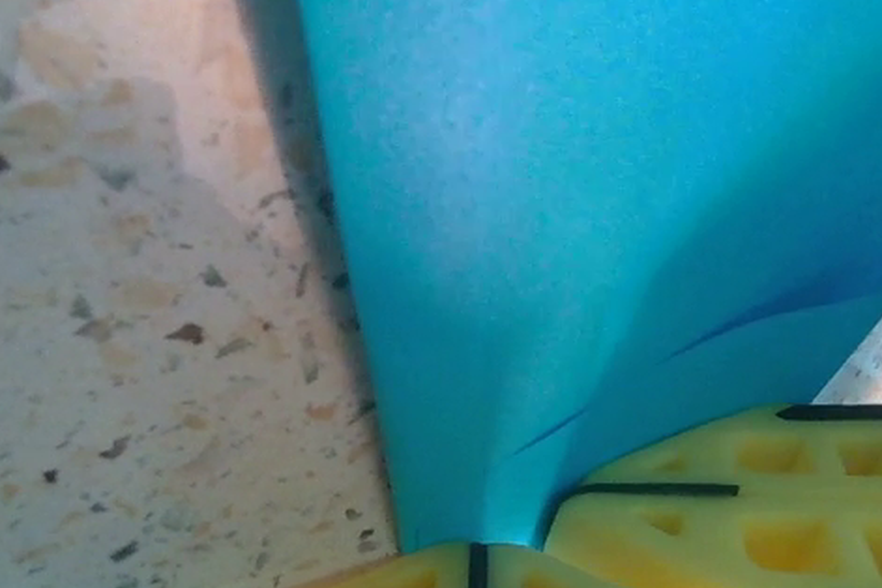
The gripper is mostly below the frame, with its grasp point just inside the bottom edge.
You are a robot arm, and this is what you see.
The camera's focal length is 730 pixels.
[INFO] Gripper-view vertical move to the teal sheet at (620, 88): up
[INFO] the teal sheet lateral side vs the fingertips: right
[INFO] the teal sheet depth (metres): 0.07
